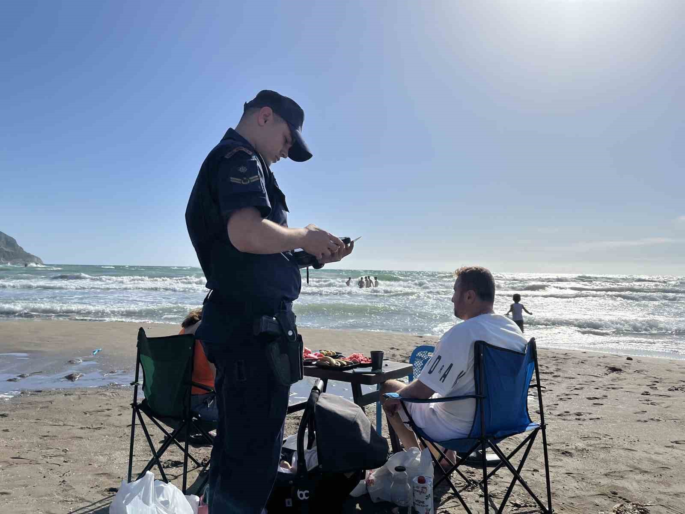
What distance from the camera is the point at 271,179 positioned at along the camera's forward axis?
1704 mm

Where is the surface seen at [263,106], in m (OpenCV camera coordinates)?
(-0.28, -0.54, 1.75)

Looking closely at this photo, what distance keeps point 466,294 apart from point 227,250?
5.22 feet

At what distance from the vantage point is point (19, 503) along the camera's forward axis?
2.73 m

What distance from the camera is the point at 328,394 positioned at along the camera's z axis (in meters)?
2.68

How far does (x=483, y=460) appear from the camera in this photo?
7.74 feet

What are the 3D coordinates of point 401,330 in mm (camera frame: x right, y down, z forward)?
(1543, 1936, 12750)

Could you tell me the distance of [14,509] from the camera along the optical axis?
2.66 metres

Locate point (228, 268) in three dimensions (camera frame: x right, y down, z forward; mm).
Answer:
(-377, 38, 1612)

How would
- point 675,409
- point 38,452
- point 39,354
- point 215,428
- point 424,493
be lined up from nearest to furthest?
point 424,493 → point 215,428 → point 38,452 → point 675,409 → point 39,354

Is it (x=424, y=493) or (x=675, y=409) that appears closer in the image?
(x=424, y=493)

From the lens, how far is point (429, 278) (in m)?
44.2

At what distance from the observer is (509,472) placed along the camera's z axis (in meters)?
3.50

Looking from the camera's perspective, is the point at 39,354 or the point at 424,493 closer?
the point at 424,493

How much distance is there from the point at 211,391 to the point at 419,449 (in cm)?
123

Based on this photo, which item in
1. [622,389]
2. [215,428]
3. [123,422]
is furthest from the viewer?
[622,389]

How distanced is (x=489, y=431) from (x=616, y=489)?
127 centimetres

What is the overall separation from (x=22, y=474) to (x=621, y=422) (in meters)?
5.00

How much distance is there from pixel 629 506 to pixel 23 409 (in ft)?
16.9

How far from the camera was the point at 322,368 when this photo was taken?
3189 millimetres

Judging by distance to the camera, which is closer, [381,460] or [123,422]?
[381,460]

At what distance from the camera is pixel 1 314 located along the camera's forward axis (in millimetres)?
14094

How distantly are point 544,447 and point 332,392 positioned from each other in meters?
3.00
